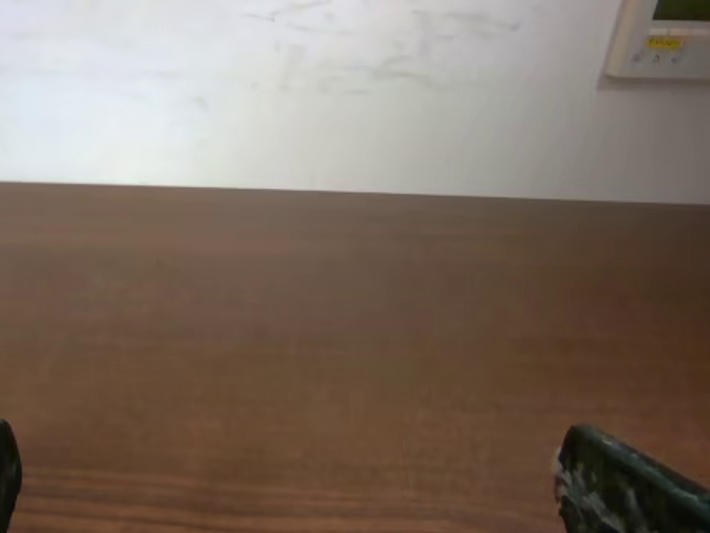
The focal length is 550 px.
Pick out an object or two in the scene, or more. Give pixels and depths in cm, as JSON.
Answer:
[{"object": "wall panel", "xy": [705, 14], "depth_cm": 56.4}]

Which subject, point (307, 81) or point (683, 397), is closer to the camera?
point (683, 397)

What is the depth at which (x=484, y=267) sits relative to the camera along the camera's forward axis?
509mm

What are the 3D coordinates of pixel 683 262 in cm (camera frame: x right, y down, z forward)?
(30.7, -0.4, 55.5)

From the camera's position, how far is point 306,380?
1.171ft

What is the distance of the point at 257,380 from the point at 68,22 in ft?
1.36

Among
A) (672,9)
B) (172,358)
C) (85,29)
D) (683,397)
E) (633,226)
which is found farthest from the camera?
(633,226)

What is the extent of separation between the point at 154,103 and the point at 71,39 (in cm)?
10.0

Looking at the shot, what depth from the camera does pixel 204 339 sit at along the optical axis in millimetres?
379

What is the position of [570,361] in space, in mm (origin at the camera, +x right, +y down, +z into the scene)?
(149, 67, 404)

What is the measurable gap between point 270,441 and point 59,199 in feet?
1.32

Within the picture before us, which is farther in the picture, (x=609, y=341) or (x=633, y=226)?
(x=633, y=226)

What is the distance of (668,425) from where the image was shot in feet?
1.18

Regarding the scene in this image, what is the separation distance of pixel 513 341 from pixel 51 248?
0.40m

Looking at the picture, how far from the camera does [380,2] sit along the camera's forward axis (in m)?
0.53

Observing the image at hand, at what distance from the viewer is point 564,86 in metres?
0.59

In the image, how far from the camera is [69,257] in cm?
45.5

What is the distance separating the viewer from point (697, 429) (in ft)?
1.18
